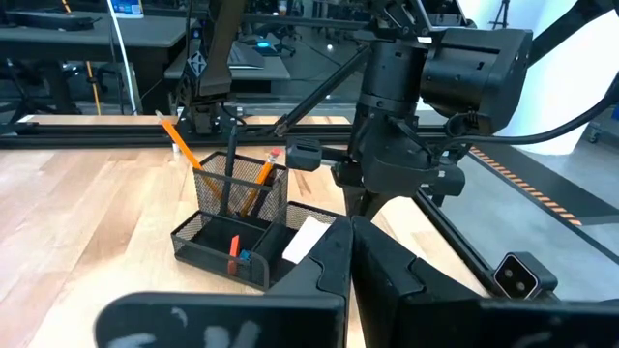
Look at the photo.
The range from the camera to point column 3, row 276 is 333 millimeters.
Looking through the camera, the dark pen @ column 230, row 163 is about 346 millimeters away.
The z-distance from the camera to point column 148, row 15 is 1255 millimeters.
